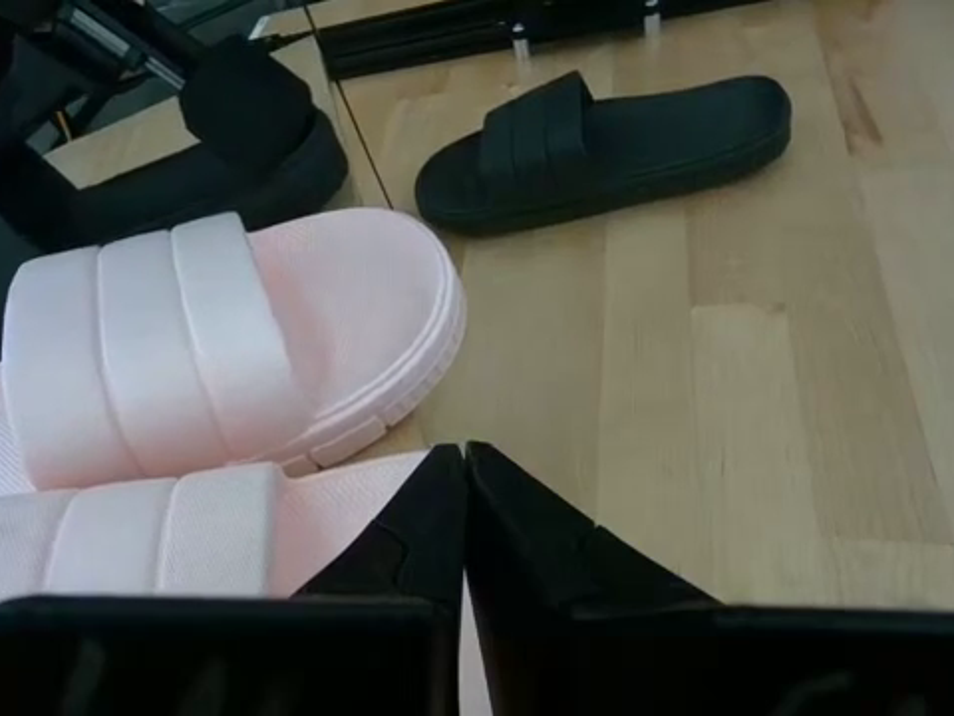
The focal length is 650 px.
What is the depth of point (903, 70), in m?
0.42
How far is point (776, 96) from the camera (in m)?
0.39
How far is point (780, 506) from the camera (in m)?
0.29
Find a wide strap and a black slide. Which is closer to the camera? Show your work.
Wide strap: pixel (150, 384), depth: about 16.8 cm
Black slide: pixel (569, 158), depth: about 38.7 cm
Compare the depths: 16.8 < 38.7
Closer: wide strap
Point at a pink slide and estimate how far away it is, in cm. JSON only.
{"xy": [215, 347], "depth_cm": 17.0}
